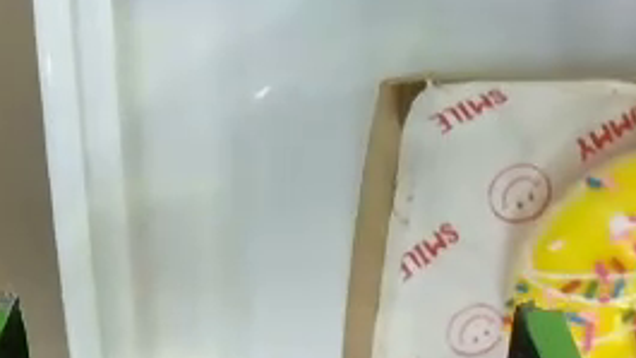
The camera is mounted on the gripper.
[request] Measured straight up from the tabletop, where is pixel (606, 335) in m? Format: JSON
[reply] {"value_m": 0.040}
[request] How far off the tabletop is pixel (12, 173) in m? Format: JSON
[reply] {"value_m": 0.000}
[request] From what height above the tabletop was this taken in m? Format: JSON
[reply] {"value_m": 0.223}
